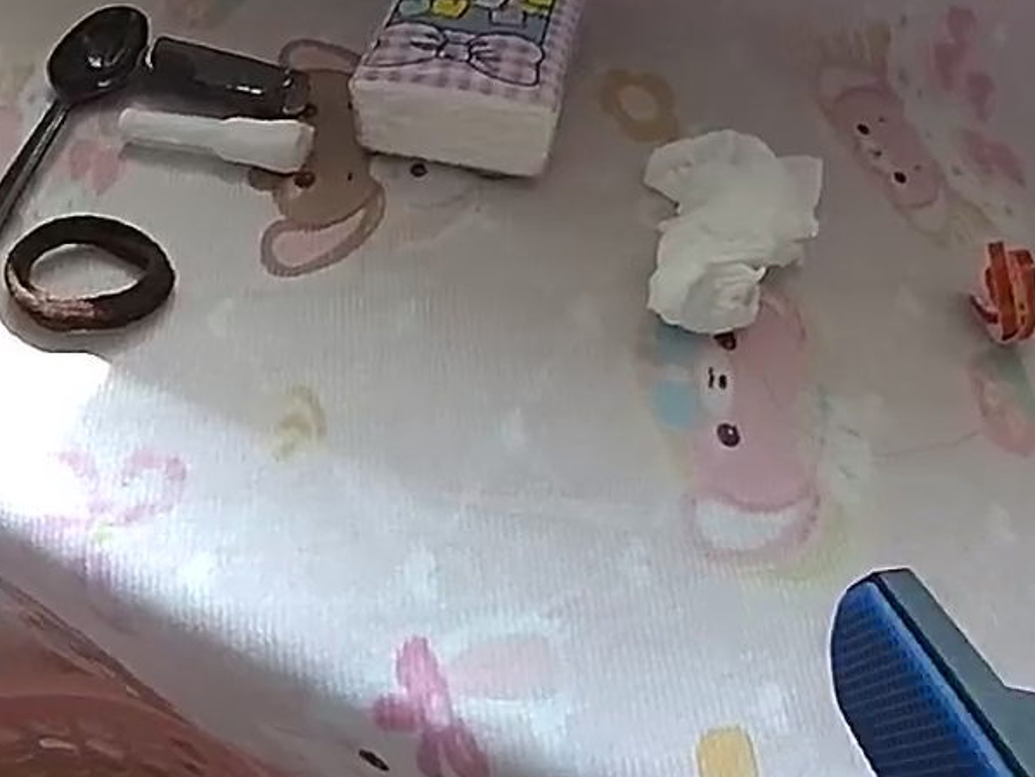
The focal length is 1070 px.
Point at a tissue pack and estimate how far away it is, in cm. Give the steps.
Pixel: (475, 61)
Edges: (372, 41), (565, 79)
Apparent size = √((565 - 372)² + (79 - 41)²) = 197 px
Actual size ≈ 5.2 cm
Depth = focal length × actual size / apparent size = 1070 × 5.2 / 197 = 28.2 cm
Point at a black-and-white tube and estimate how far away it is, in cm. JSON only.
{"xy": [224, 113], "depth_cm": 29.9}
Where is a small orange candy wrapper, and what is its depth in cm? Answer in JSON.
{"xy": [1011, 295], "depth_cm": 23.1}
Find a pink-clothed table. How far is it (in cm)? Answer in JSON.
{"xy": [492, 494], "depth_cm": 21.4}
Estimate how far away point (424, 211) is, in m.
0.274
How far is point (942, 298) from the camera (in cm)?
25.5
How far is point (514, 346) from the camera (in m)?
0.242
